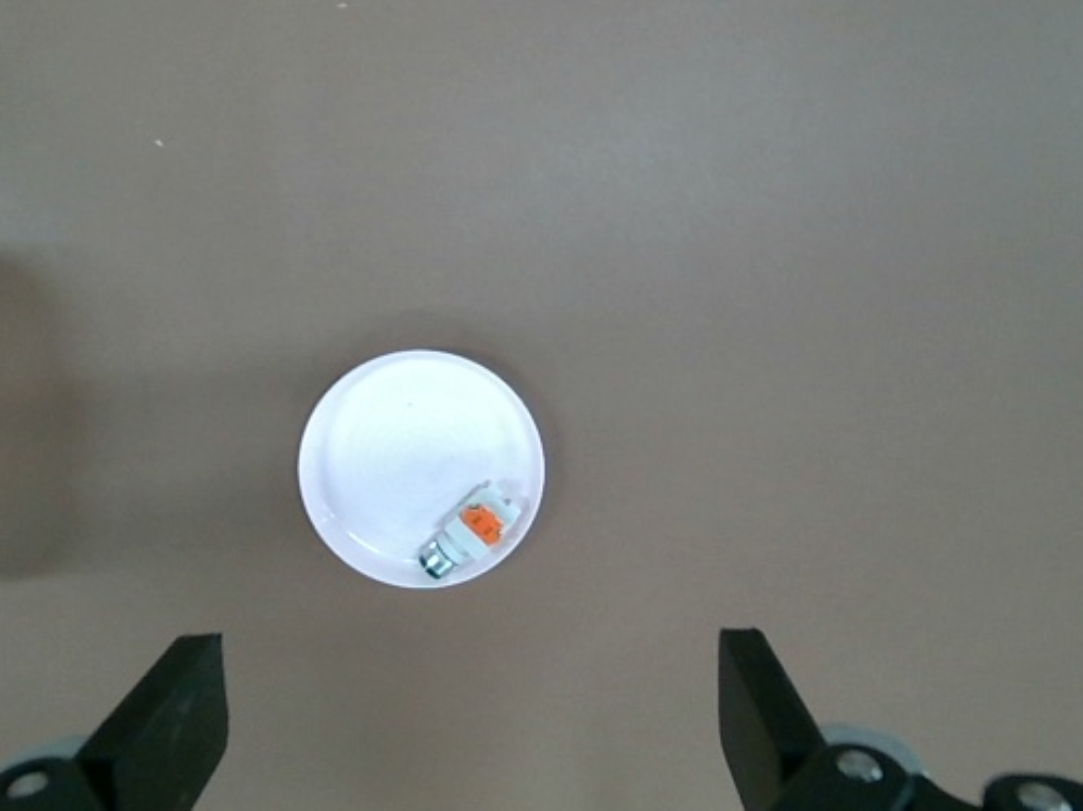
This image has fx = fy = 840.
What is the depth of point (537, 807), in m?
0.687
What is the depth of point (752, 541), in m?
0.668
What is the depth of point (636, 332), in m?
0.645
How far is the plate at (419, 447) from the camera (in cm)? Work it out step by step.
Physical size ≈ 18.6 cm
Edge pixels: (298, 469), (545, 469)
Size in the image = 545 − 298 = 247 px
Distance = focal length × physical size ÷ size in the image = 840 × 18.6 ÷ 247 = 63.3 cm
